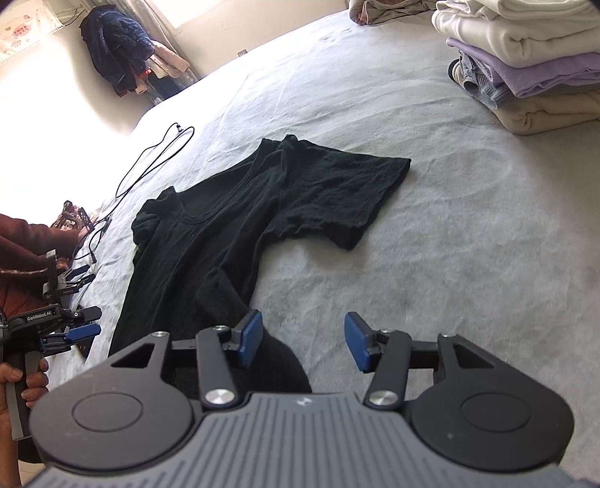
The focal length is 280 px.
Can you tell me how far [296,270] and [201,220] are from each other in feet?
0.653

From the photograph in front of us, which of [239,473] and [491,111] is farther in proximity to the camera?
[491,111]

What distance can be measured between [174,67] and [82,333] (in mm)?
2516

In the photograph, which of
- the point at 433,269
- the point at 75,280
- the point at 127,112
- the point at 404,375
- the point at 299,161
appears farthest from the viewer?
the point at 127,112

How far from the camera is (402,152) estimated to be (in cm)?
28.4

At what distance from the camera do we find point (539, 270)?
0.501ft

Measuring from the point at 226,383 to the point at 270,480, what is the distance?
0.031 m

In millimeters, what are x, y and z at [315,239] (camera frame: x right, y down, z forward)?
(13, -9, 270)

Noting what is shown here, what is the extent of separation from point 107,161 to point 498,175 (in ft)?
7.957

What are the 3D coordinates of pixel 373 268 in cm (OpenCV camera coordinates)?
(5.9, 1.6, 22.5)

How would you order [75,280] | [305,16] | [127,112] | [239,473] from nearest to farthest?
[239,473], [75,280], [305,16], [127,112]

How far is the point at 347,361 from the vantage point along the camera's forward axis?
7.59 inches

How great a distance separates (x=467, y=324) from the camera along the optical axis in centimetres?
16.4

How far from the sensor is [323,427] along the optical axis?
0.155 feet

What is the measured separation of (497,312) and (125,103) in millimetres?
2849

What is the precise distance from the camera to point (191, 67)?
2052 millimetres

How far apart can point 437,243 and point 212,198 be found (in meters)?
0.330

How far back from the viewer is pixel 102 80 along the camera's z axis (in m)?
1.659

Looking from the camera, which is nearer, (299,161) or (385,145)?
(385,145)

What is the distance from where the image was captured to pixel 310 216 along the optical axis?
0.907 ft

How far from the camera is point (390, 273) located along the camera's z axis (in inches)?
8.44

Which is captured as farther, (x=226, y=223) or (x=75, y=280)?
(x=75, y=280)

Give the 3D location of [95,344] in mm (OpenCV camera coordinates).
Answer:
(-367, 169, 374)
